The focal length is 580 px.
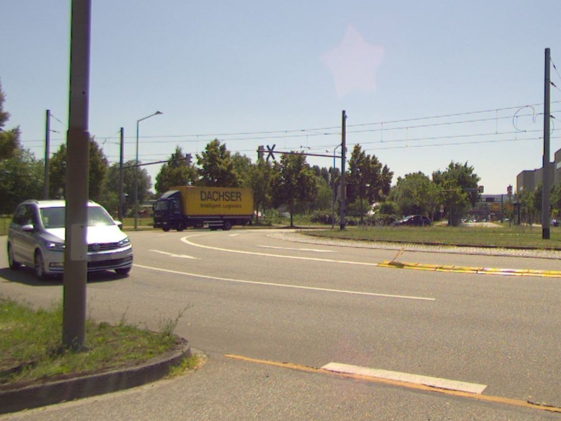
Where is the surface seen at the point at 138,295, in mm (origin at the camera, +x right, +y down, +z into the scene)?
(-2257, 1335, 9914)

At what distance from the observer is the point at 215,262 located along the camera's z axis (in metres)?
14.9

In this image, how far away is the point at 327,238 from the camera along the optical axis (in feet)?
76.6

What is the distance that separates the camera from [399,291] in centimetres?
948

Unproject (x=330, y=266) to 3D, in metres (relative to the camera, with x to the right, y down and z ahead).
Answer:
(1.19, 1.26, 13.41)

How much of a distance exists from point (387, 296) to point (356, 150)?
66190 millimetres

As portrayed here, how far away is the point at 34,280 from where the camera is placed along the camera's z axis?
40.5ft

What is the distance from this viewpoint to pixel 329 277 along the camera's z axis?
11.4m

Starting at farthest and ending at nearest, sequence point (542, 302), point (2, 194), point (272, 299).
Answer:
point (2, 194) → point (272, 299) → point (542, 302)

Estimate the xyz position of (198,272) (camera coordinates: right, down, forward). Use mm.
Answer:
(-1722, 1291, 12943)

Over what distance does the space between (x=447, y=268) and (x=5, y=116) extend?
1465 inches

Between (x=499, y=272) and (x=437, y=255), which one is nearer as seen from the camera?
(x=499, y=272)

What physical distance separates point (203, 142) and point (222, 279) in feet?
175

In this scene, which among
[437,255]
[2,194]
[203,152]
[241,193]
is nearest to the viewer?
[437,255]

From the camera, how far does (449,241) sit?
65.1 feet

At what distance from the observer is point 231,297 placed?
30.8 ft

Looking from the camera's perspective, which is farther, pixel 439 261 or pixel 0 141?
pixel 0 141

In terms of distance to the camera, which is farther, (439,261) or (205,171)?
(205,171)

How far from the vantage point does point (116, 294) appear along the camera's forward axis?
10.1 m

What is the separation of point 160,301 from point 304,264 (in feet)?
17.6

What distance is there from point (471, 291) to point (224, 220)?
4446cm

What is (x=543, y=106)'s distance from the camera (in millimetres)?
25502

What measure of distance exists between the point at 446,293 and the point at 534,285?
2.01 meters
